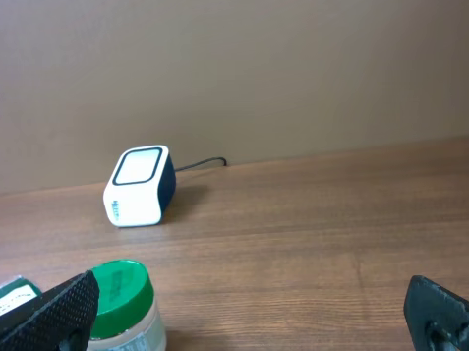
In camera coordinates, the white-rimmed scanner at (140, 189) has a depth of 19 in.
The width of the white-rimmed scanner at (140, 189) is 4 in.
